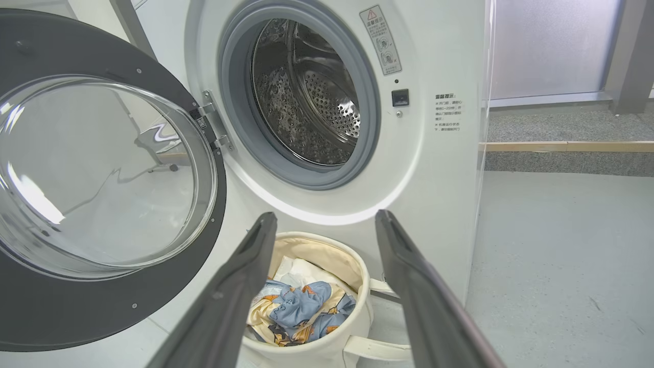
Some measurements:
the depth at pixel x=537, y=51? Depth: 93.3 cm.
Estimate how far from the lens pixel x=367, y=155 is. Estimated at 40.7 cm.
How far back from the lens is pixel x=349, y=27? 32.1 cm or so.
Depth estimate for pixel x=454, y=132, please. Estimated at 30.8 cm.
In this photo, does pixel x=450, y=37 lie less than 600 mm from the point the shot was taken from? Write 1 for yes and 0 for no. 1
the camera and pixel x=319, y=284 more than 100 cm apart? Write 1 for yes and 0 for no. 0
